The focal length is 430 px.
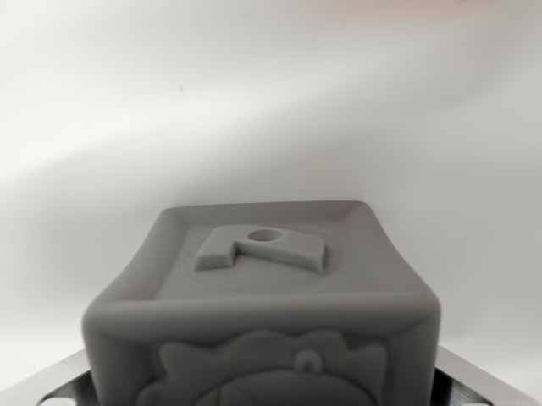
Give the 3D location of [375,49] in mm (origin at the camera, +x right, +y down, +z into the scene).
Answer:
(24, -37, 103)

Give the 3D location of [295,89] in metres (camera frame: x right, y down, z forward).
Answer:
(0.004, -0.029, 0.106)

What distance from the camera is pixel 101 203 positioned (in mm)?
115

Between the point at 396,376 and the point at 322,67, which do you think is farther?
the point at 322,67

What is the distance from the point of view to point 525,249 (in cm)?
11.9

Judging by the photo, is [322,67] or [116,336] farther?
[322,67]

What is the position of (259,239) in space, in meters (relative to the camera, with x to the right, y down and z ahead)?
(-0.004, 0.008, 0.098)

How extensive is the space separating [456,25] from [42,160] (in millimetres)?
108

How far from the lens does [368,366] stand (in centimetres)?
7.2

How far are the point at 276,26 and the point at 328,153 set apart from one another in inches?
1.30

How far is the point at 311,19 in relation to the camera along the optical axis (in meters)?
0.102

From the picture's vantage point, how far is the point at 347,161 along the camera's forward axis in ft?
0.366

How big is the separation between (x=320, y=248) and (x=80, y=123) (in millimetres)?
69

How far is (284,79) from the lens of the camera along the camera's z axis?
10.6cm

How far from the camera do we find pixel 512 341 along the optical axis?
0.128 meters

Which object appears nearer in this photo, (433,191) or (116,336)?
(116,336)

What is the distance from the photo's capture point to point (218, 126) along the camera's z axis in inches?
4.29

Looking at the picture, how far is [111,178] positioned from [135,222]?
1.3 centimetres

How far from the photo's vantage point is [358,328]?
0.070 m

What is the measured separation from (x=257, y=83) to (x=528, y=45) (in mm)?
65

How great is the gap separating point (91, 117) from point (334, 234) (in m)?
0.067
